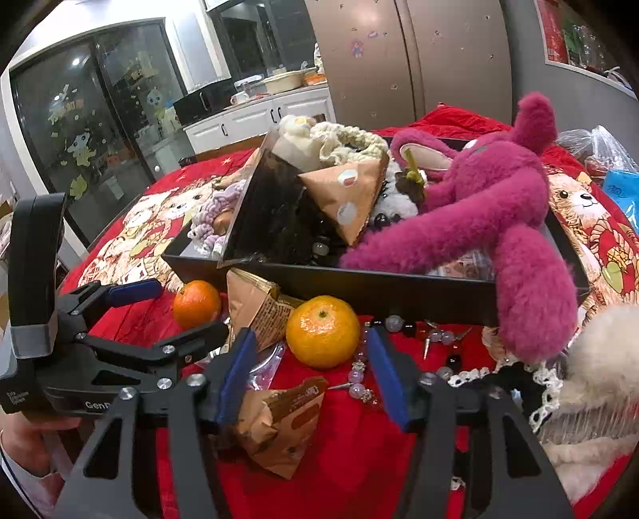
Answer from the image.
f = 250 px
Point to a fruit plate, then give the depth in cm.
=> I can't answer that: there isn't a fruit plate in the photo.
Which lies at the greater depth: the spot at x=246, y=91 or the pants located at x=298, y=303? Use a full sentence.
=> I can't spot any pants.
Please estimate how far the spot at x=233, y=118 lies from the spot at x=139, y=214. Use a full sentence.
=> distance from the spot at x=233, y=118 to the spot at x=139, y=214 is roughly 153.6 centimeters
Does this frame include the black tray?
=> Yes.
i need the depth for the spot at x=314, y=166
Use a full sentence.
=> In camera coordinates, the spot at x=314, y=166 has a depth of 17.2 centimeters.
